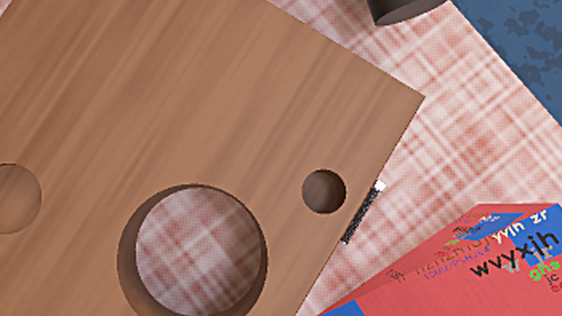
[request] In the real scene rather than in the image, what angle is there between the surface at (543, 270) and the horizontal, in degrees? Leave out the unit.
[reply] 38
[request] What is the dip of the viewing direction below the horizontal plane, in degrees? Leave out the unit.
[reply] 84
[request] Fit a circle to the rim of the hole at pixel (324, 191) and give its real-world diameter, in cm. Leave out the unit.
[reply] 1.6
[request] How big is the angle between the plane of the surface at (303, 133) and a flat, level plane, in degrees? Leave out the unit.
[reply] 0
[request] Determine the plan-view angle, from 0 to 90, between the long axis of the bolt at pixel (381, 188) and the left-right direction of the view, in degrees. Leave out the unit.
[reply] 57
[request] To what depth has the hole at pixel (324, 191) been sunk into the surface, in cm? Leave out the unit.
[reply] 1.7
